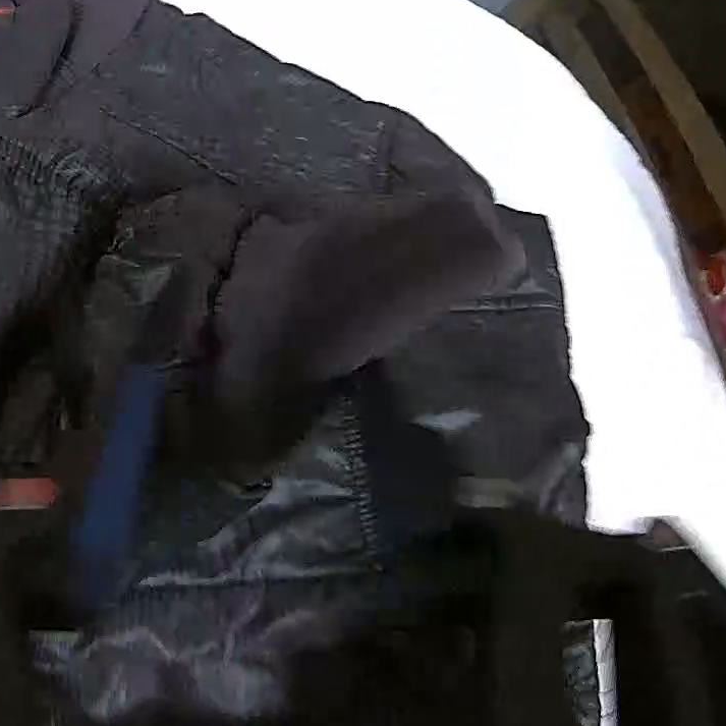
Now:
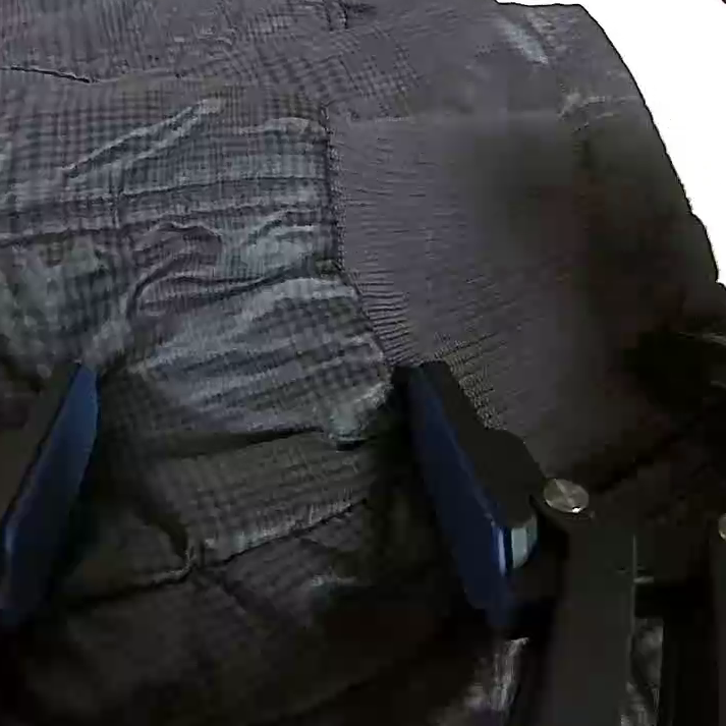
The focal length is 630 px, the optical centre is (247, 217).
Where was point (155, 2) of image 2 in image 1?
[264, 109]
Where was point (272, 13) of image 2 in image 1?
[340, 153]
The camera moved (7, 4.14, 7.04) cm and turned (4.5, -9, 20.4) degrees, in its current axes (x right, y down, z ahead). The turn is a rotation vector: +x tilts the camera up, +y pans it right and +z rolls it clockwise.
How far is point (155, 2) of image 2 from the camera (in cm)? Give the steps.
Match in image 1: (264, 109)
Lens distortion: too large to triangulate
Estimated depth ≈ 21.5 cm
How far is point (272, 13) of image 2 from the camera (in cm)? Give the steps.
Match in image 1: (340, 153)
Lens distortion: too large to triangulate
Estimated depth ≈ 20.9 cm
